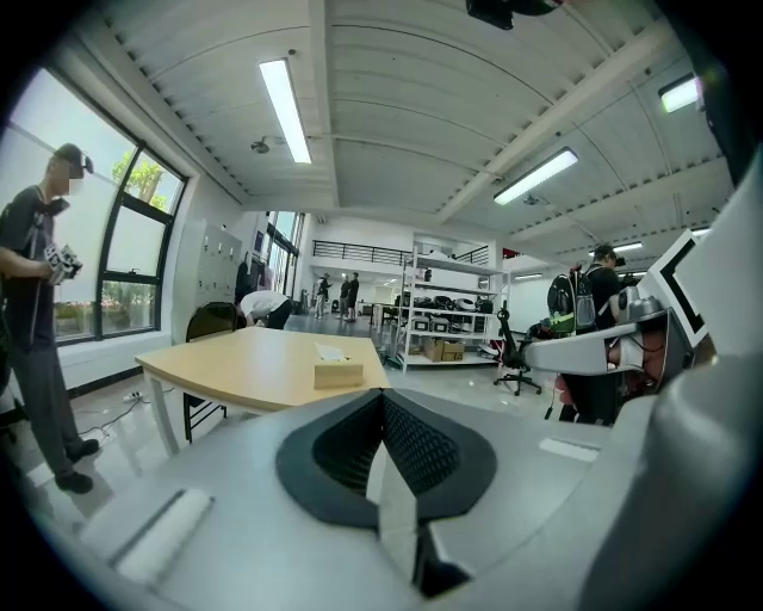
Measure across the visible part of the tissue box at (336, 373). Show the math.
Physical span ≈ 15.8 cm
Edges: (314, 375), (363, 372)
Span in pixels = √((363 − 314)² + (375 − 372)²) = 49 px
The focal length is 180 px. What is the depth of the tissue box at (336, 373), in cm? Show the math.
Distance from the camera = focal length × physical span ÷ span in pixels = 180 × 15.8 ÷ 49 = 58.0 cm
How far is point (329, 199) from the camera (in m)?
2.802
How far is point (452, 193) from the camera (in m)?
2.463
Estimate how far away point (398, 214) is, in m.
3.055
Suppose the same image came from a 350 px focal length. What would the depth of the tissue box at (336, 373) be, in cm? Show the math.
Distance from the camera = focal length × physical span ÷ span in pixels = 350 × 15.8 ÷ 49 = 112.9 cm
